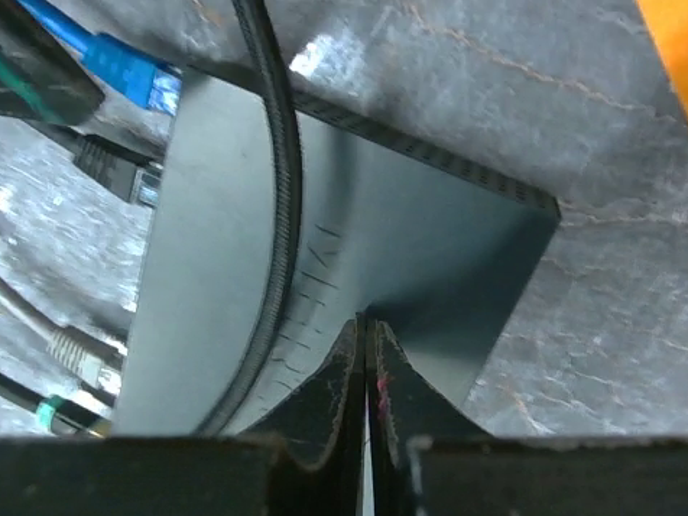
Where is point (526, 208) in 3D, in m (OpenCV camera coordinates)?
(0.043, -0.012, 0.130)

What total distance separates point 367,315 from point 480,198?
0.142 feet

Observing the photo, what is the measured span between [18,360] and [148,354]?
0.087 meters

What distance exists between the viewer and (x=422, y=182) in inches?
5.29

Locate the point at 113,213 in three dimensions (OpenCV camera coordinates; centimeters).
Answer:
(-7.7, -1.5, 19.3)

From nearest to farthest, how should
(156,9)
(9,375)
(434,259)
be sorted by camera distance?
(434,259), (156,9), (9,375)

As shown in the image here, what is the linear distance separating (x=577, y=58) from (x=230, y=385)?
5.11 inches

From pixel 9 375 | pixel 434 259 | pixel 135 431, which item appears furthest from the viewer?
pixel 9 375

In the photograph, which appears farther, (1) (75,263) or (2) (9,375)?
(2) (9,375)

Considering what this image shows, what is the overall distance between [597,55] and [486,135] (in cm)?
3.3

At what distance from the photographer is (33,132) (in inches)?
7.48

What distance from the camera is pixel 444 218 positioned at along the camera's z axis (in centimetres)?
13.6

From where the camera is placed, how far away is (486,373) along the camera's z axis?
17.6cm

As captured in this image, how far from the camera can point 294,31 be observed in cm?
15.6

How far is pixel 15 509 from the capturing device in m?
0.033

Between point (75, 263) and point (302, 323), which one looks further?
point (75, 263)

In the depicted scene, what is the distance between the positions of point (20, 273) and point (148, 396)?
0.245 ft

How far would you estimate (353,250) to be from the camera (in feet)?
0.477

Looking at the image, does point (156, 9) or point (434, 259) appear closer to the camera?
point (434, 259)

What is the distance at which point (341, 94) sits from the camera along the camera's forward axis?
0.158m

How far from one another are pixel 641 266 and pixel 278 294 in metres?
0.099

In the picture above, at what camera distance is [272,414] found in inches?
3.46

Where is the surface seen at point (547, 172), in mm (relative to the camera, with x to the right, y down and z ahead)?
(55, -23, 150)
